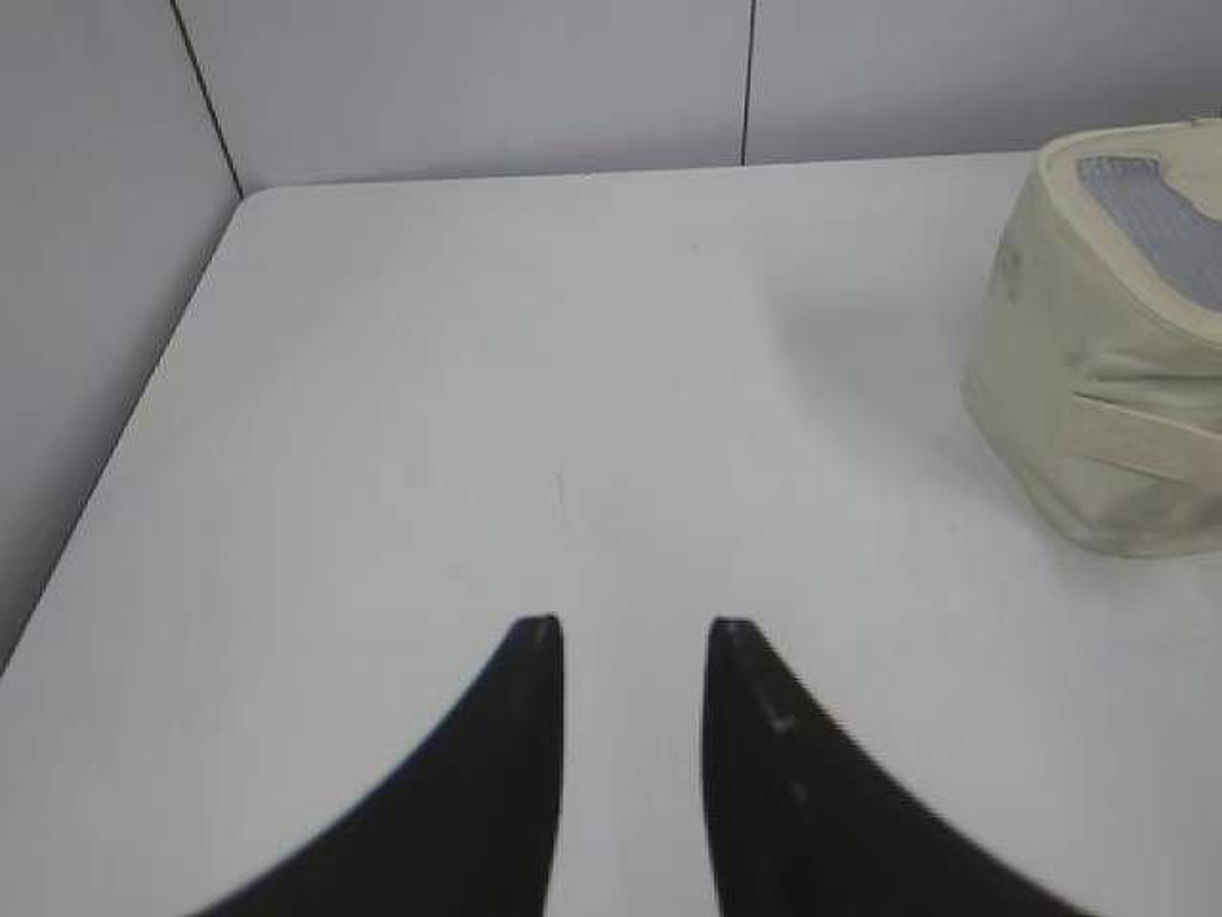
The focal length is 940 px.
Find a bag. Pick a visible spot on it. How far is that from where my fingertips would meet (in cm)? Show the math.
Where the fingertips would meet: pixel (632, 705), depth ~ 12.0 cm
Bag: pixel (1093, 390), depth ~ 39.5 cm
Forward = object depth - fingertip depth = 39.5 - 12.0 = 27.5 cm
Right of the fingertips ~ 19.8 cm
Down from the fingertips ~ -5.1 cm
Total distance = sqrt(forward**2 + right**2 + down**2) = sqrt(27.5**2 + 19.8**2 + (-5.1)**2) = 34.3 cm
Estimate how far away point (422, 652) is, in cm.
41.9
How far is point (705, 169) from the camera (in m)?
0.71
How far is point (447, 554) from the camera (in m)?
0.46
